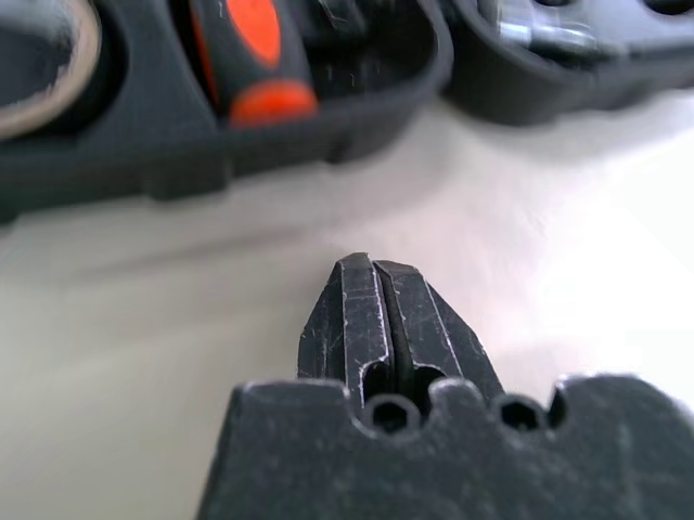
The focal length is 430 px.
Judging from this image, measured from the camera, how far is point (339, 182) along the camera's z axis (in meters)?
0.120

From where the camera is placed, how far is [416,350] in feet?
0.208

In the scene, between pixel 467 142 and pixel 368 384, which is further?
pixel 467 142

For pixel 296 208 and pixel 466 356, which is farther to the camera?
pixel 296 208

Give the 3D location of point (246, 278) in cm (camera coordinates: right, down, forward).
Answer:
(-2.3, 0.5, 10.4)

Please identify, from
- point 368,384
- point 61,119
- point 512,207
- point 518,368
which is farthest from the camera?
point 512,207

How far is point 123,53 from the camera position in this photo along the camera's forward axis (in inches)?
3.47

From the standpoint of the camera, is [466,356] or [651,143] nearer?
[466,356]

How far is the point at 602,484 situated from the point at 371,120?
3.17 inches

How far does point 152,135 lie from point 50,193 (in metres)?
0.025

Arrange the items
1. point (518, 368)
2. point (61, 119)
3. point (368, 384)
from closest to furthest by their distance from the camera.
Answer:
point (368, 384) < point (61, 119) < point (518, 368)

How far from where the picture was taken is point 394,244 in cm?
11.8

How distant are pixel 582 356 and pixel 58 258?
0.131 metres

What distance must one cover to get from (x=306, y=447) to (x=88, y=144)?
69 mm

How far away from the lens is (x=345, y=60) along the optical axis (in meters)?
0.119

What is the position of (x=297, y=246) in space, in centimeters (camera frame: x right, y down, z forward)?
(-1.2, -0.3, 11.1)

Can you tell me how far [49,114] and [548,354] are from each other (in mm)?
123

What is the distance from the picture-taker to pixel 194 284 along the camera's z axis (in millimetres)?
102

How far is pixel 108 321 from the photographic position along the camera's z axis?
96mm

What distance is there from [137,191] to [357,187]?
0.185ft

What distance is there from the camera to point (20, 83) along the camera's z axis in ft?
0.275

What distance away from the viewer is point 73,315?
0.095 m

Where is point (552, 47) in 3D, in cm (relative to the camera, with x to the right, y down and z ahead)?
(6.0, -6.1, 12.3)
